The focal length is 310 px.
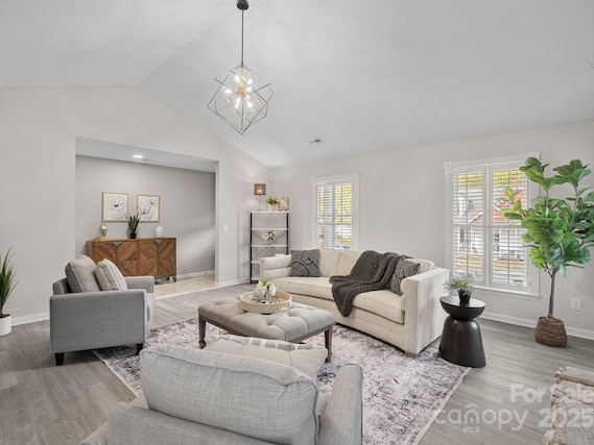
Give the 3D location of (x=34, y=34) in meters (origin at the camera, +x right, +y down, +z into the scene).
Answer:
(-2.27, -1.62, 2.58)

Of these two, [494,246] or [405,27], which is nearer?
[405,27]

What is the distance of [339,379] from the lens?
3.94 ft

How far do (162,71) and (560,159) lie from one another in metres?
4.99

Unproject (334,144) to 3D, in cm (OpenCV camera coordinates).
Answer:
(61, -129, 513)

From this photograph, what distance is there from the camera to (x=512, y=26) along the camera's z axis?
103 inches

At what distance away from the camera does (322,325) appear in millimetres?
2727

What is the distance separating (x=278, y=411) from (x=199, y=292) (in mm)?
4864

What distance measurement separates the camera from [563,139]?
3621 mm

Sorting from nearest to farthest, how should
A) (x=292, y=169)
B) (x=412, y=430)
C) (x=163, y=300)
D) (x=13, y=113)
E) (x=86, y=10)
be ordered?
(x=412, y=430)
(x=86, y=10)
(x=13, y=113)
(x=163, y=300)
(x=292, y=169)

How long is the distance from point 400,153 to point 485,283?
7.12ft

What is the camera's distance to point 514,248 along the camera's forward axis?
391 centimetres

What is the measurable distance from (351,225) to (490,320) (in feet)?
7.85

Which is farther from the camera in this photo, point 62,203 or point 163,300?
point 163,300

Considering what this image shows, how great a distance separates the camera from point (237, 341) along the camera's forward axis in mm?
1341

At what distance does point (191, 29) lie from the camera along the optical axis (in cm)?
328

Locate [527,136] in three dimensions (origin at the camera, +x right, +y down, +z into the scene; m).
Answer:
(2.75, -1.04, 3.83)

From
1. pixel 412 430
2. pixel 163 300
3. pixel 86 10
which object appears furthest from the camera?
pixel 163 300

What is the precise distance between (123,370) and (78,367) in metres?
0.42

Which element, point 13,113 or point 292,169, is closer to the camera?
point 13,113

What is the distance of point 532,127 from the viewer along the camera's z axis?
377cm

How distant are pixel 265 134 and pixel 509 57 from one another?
3458mm

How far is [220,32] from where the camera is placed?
3.37 meters
